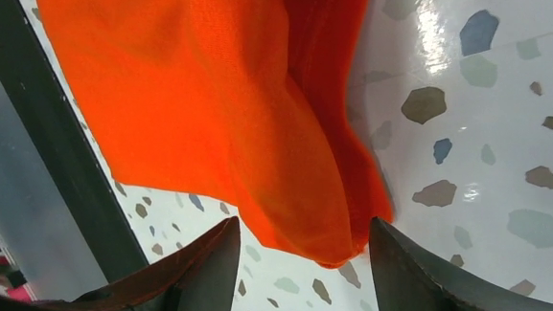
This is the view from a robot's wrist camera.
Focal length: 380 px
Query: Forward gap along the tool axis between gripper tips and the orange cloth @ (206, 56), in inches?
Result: That'd be 0.8 inches.
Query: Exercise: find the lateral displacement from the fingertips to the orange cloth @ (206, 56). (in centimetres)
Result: Something like 2.9 centimetres left.
